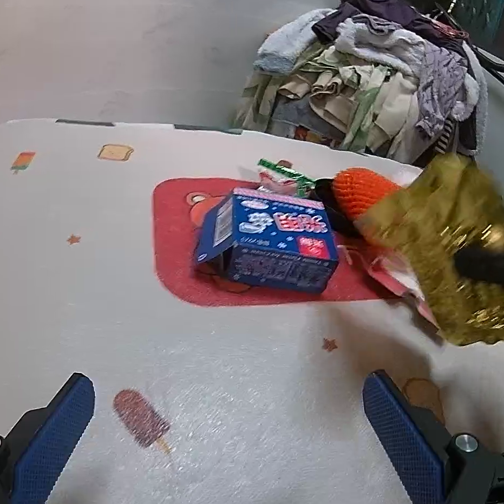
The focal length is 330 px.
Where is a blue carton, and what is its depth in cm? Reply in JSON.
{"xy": [266, 239], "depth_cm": 23.8}
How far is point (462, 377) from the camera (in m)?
0.230
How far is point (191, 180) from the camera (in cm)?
35.1
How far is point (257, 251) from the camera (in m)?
0.233
